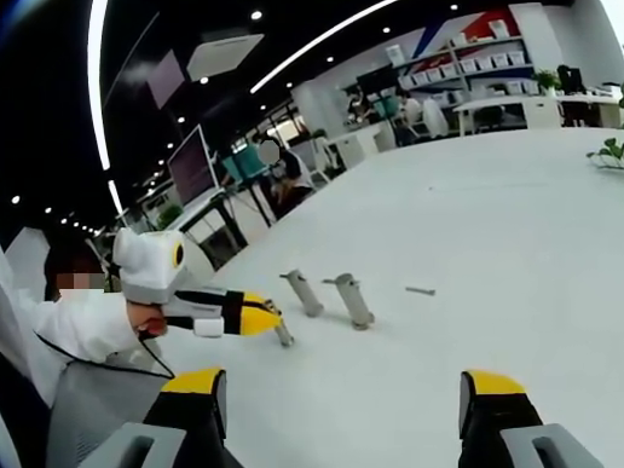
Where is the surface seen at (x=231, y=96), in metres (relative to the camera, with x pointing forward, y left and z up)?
(1.774, 0.646, 1.104)

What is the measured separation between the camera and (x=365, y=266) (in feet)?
1.223

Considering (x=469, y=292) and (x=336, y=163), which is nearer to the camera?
(x=469, y=292)

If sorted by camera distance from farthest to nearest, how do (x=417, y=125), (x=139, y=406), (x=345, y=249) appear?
(x=417, y=125), (x=345, y=249), (x=139, y=406)

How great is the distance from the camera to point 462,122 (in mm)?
2460

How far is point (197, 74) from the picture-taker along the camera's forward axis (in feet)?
9.085

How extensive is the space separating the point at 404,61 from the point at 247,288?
18.796ft

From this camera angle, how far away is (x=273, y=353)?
0.947ft

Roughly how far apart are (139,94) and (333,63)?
4125mm

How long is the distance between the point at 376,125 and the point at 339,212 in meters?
3.674

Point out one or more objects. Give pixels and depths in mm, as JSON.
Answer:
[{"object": "loose cotter pin", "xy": [420, 289], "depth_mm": 274}]

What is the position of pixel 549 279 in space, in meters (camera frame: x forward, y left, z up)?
(0.180, -0.246, -0.040)

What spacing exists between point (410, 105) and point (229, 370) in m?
4.429

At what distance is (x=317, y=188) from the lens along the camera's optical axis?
2722 mm

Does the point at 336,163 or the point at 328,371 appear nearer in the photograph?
the point at 328,371

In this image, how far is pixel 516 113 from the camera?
8.858ft

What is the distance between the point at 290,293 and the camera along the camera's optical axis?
1.315ft

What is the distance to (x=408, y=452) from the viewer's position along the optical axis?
0.402ft
